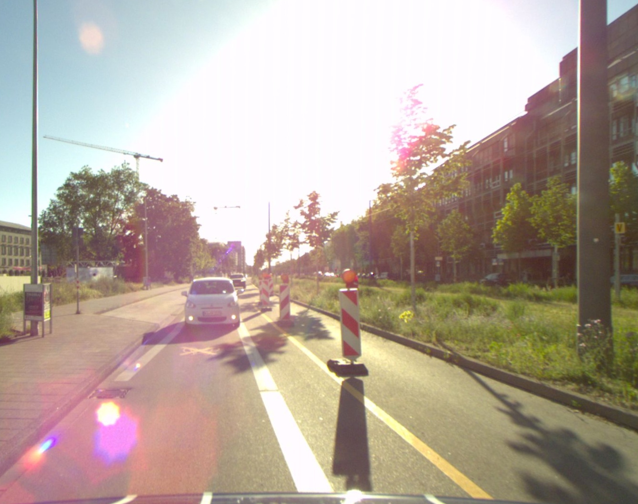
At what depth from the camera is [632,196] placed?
3624 cm

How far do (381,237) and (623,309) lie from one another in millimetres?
61628

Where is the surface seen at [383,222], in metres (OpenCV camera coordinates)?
(9.62, -4.93, 80.21)

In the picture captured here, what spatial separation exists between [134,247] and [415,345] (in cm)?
6928

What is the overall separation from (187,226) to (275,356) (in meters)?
58.3

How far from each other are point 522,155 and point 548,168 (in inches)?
180

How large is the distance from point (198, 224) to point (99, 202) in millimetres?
20480

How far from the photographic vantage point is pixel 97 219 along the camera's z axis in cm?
6868

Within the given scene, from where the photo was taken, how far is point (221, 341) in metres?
10.3

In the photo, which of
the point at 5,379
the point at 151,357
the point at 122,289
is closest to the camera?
the point at 5,379

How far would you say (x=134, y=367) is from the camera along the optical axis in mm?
7464

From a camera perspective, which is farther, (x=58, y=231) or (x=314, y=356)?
(x=58, y=231)

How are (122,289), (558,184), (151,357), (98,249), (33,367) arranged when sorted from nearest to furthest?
(33,367)
(151,357)
(558,184)
(122,289)
(98,249)

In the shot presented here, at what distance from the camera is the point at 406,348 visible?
30.8ft

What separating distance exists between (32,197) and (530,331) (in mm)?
11414

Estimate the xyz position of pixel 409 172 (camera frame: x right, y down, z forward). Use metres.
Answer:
(2.14, -2.09, 12.71)

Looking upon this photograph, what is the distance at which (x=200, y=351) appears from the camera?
358 inches

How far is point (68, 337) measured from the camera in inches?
375

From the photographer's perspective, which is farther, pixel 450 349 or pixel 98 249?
pixel 98 249

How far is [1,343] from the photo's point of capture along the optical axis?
7.94 metres

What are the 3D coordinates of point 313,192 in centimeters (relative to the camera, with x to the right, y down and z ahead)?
(-68, -315, 2404)

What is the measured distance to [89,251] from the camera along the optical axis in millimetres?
70263
